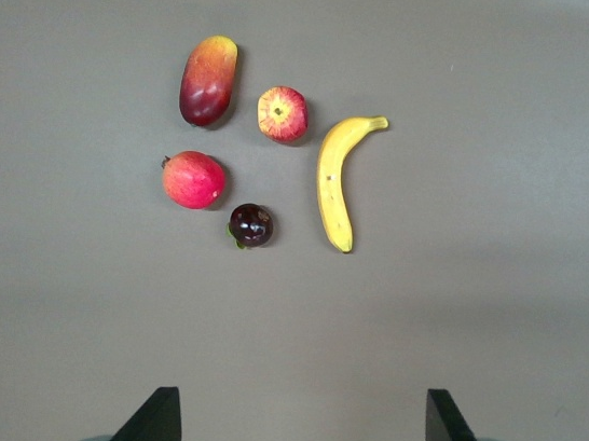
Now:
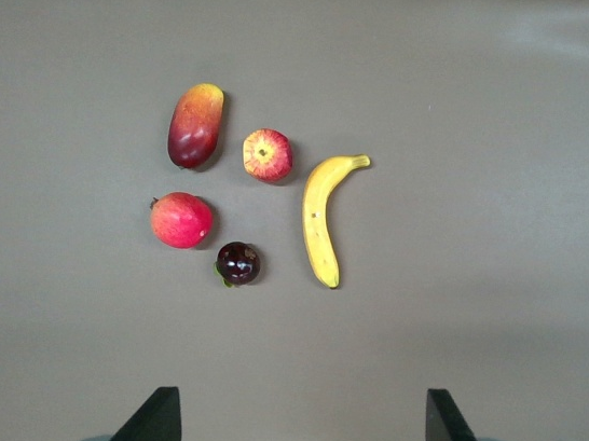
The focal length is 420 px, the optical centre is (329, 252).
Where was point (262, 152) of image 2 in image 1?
[278, 111]
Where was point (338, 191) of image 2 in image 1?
[354, 153]
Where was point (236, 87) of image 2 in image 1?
[251, 41]
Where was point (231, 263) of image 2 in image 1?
[244, 225]
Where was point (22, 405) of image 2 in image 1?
[37, 360]
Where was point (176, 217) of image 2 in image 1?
[189, 177]
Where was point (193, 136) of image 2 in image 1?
[206, 92]
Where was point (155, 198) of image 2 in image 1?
[167, 157]
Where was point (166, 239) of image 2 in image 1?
[178, 199]
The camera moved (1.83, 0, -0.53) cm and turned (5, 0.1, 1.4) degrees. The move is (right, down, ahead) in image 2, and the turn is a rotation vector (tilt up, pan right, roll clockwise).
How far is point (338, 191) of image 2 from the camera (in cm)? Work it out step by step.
Match in image 1: (354, 153)
Lens distortion: small
Without the rotation = (354, 153) rotated by (-5, -0.1, -1.4) degrees = (351, 190)
Disparity in x = 351 - 338 = 13 px
Pixels from centre = 351 - 329 = 22 px
Depth = (focal length * move right - pixels from centre * move ahead) / disparity = (420 * 1.83 - 22 * (-0.53)) / 13 = (768.6 - (-11.66)) / 13 = 780.26 / 13 = 60.0 cm
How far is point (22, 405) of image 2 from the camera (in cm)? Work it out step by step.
Match in image 1: (37, 360)
Lens distortion: small
Without the rotation = (37, 360) rotated by (-5, -0.1, -1.4) degrees = (31, 408)
Disparity in x = 31 - 22 = 9 px, too small to triangulate
Estimated depth: about 63.8 cm
